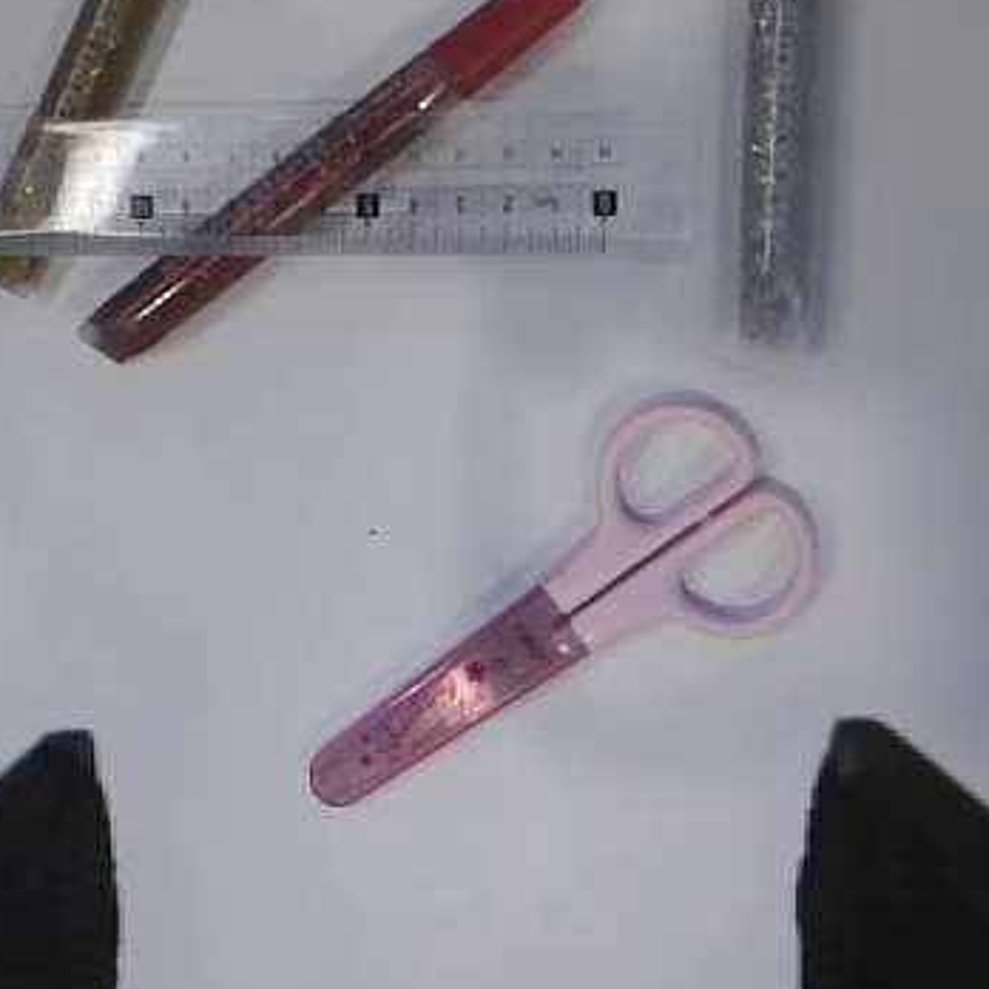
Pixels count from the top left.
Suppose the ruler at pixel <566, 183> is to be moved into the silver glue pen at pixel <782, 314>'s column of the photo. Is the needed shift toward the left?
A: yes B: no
B: no
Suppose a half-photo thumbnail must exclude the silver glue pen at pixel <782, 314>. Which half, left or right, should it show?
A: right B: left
B: left
